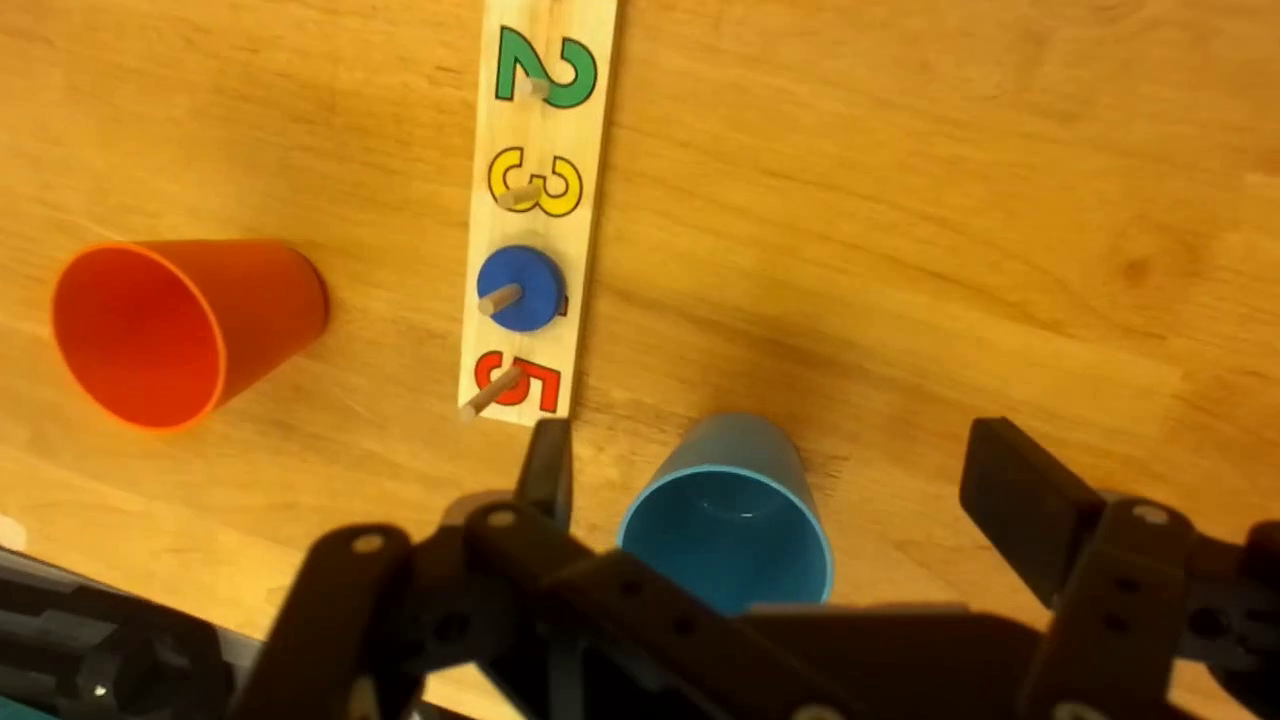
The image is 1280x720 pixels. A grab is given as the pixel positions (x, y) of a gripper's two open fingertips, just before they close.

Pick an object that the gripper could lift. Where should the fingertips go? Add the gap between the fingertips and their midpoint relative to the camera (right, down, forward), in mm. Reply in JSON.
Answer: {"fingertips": [[142, 221], [232, 422]], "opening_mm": 90, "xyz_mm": [-192, -16, 311]}

